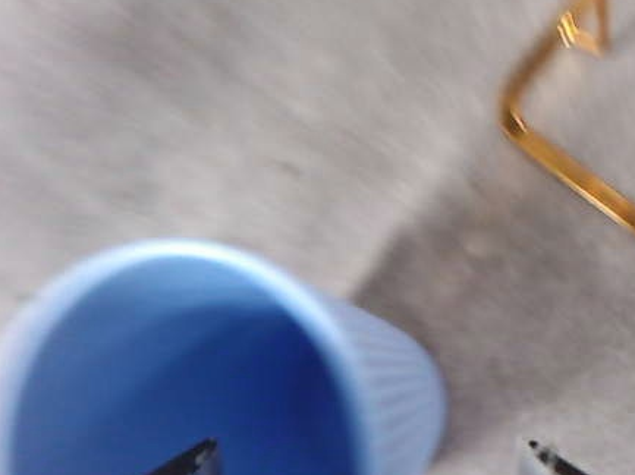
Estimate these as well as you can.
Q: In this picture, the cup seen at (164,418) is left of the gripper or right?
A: left
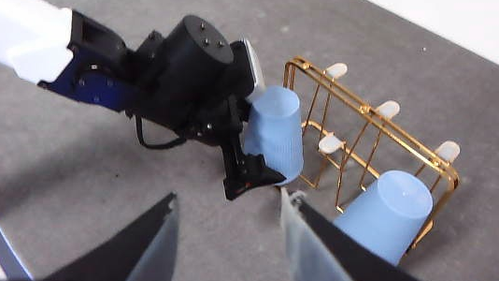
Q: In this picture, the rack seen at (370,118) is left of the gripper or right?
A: right
